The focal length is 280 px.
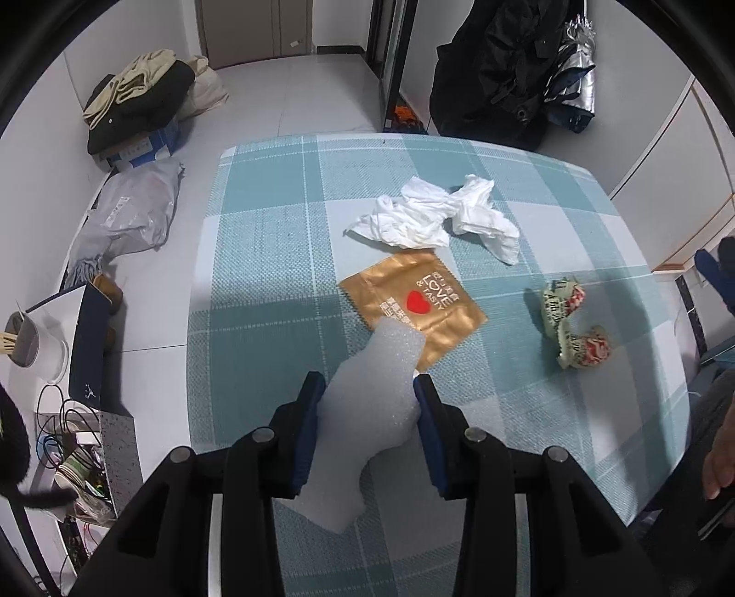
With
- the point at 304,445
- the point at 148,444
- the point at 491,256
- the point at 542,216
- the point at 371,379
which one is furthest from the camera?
the point at 148,444

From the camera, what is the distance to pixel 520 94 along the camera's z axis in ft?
0.911

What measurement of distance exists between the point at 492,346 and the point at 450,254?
0.060 metres

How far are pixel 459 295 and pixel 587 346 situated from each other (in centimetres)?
9.1

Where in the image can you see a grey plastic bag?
(128, 211)

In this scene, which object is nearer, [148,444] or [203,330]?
[203,330]

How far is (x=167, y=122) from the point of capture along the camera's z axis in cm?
57.9

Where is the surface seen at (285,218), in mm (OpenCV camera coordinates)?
(-49, -57, 160)

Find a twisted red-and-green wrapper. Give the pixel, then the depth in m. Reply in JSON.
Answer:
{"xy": [593, 350], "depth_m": 0.134}

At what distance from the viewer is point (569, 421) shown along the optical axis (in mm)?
129

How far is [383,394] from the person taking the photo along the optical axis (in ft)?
0.308

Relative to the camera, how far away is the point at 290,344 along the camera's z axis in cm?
13.1

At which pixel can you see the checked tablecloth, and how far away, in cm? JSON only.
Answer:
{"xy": [257, 294], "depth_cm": 13.9}

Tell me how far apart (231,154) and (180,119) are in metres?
1.251

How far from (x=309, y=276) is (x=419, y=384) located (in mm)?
82

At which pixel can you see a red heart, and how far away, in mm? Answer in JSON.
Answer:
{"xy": [413, 303], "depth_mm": 142}

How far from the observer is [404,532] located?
0.101 metres

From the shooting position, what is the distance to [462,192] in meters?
0.158

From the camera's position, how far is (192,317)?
129 millimetres

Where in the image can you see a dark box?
(88, 339)

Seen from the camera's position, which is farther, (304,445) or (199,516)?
(304,445)

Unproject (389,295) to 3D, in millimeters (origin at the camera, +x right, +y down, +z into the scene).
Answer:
(12, -8, 142)
